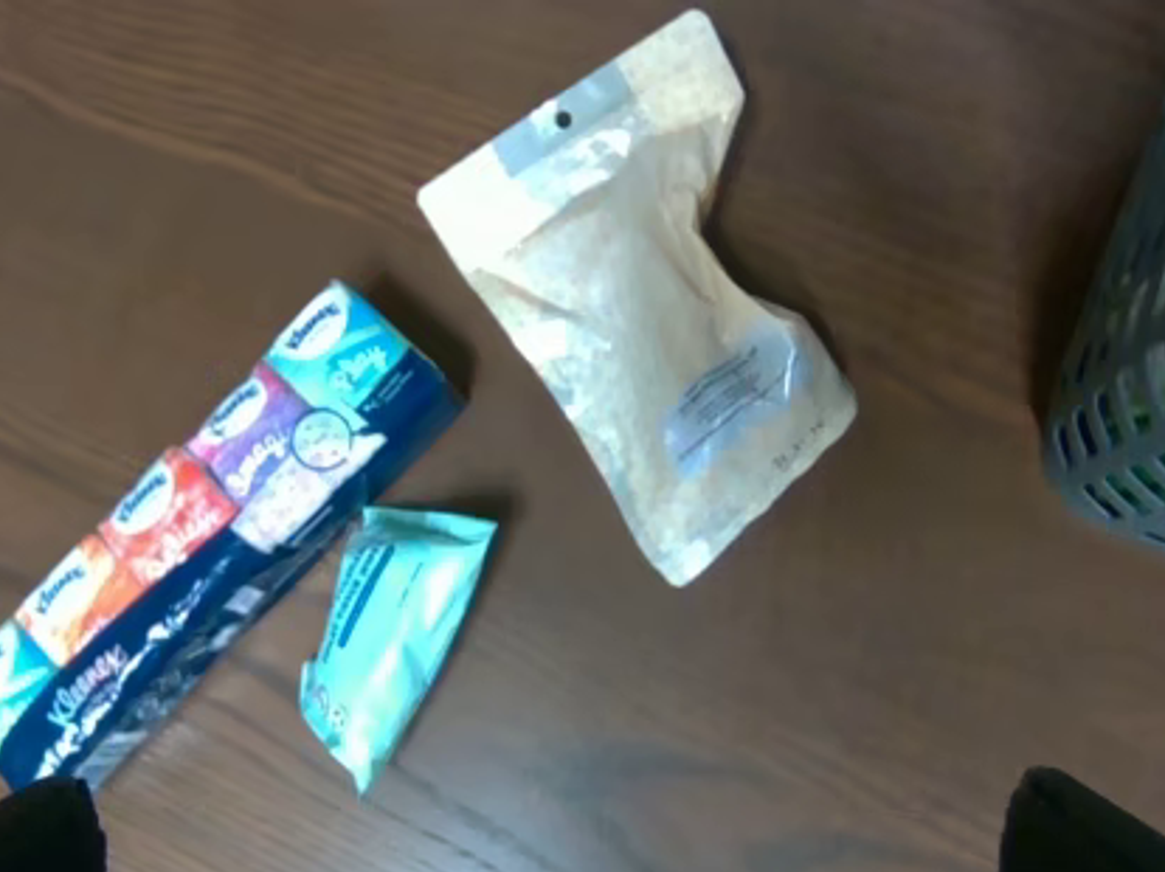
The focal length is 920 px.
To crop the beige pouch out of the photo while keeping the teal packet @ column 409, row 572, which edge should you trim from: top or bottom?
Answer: Top.
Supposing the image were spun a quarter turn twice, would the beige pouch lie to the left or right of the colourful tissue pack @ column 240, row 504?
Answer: Left.
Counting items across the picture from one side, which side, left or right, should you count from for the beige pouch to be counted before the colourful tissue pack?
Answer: Right.
